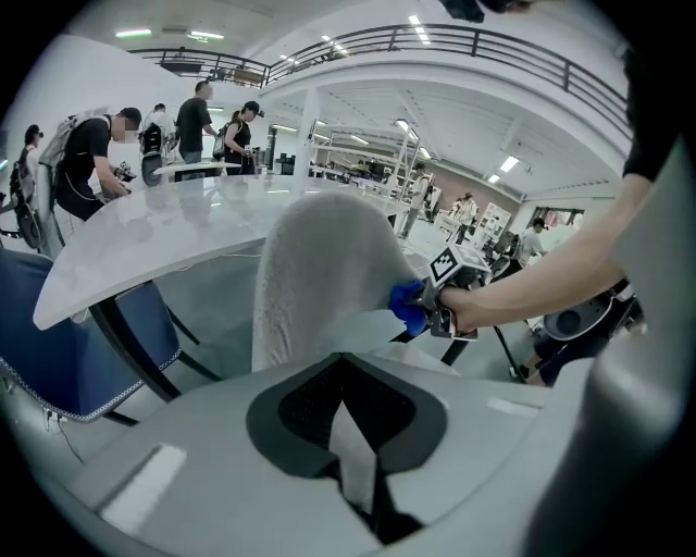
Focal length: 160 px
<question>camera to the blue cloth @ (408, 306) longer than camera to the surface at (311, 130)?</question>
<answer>No</answer>
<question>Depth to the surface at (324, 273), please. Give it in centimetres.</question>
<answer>24.5</answer>
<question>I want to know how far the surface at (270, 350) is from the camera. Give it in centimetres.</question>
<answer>14.4</answer>
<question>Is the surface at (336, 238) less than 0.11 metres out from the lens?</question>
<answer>No</answer>
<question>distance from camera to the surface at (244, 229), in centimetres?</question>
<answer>18.3</answer>
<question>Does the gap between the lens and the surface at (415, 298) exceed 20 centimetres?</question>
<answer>Yes</answer>
